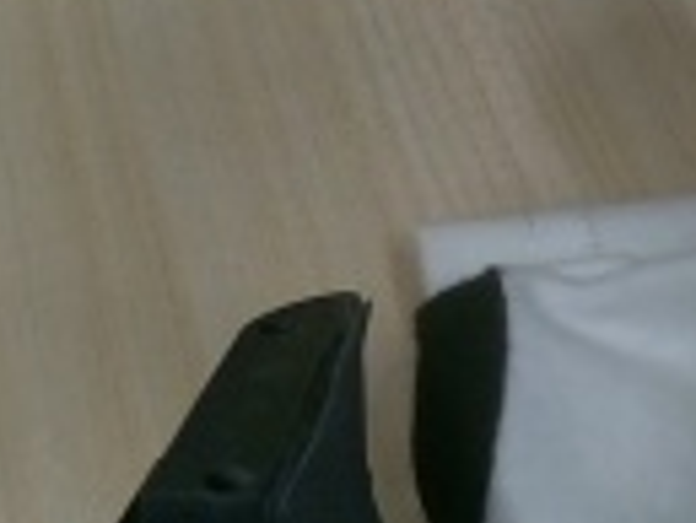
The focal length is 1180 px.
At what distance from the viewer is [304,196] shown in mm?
140

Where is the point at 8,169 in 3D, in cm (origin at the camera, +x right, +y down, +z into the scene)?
(-4.0, -1.1, 14.6)

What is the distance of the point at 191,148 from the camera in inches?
5.73

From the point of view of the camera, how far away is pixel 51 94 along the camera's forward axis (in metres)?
0.15

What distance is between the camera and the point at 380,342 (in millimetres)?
117

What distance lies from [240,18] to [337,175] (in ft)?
0.09

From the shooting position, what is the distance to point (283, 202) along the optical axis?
14.0 cm

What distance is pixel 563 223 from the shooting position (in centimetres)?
13.4

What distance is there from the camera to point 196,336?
0.434ft

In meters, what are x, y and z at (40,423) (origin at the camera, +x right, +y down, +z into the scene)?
(-0.032, 0.017, 0.129)

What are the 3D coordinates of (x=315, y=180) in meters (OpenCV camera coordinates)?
(-0.003, -0.009, 0.141)

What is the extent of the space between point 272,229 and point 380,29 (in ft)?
0.11

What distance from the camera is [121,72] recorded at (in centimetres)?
15.3

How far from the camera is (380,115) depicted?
145 mm
